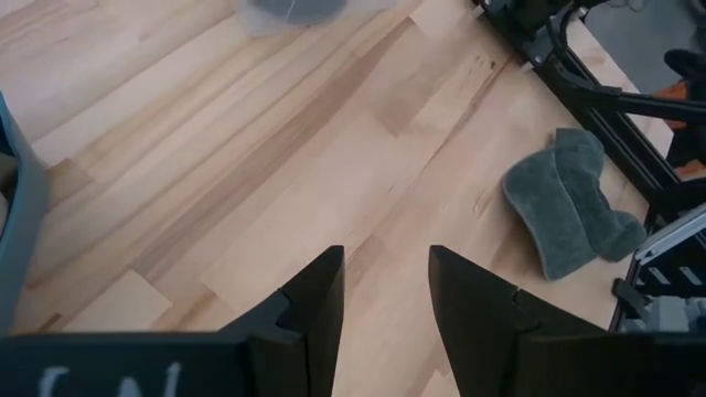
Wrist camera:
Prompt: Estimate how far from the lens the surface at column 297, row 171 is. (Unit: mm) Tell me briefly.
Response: The camera is 348 millimeters from the surface at column 297, row 171.

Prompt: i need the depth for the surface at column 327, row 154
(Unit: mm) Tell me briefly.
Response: Estimated at 365 millimeters.

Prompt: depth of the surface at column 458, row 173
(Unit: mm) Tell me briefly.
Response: About 427 millimeters from the camera.

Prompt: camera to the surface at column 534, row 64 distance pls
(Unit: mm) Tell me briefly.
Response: It's 500 millimeters away.

